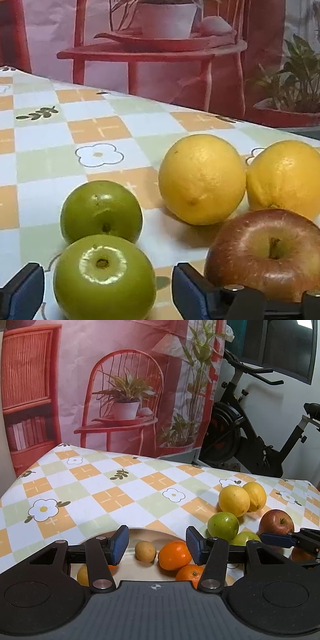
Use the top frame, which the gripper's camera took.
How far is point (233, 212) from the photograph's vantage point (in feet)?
0.75

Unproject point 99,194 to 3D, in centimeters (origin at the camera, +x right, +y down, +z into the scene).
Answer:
(-3.3, 1.8, 20.2)

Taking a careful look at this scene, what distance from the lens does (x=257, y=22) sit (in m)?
0.90

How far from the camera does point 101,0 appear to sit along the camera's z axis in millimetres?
764

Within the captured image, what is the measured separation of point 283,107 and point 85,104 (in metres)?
0.76

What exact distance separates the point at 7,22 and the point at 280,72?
0.70 m

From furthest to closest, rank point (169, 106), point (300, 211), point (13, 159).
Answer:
point (169, 106) > point (13, 159) > point (300, 211)

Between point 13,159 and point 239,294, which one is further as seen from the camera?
point 13,159

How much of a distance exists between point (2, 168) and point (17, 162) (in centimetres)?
1.5

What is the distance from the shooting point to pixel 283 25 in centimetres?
92.5

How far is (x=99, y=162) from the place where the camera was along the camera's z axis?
1.026 feet

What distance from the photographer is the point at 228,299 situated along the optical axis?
97 millimetres

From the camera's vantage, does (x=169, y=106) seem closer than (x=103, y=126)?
No

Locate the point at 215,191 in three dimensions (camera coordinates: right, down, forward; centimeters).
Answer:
(3.2, 1.8, 21.7)

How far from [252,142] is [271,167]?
0.440 ft

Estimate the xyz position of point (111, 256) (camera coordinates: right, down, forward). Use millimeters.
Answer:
(-18, 37, 144)

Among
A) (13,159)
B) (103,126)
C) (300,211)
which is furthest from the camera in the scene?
(103,126)

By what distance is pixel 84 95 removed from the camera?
0.46m

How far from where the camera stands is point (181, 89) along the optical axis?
91.8cm

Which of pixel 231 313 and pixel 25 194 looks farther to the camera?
pixel 25 194

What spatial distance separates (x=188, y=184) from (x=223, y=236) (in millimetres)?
60

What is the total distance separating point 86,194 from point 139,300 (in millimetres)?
81

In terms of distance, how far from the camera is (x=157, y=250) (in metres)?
0.23
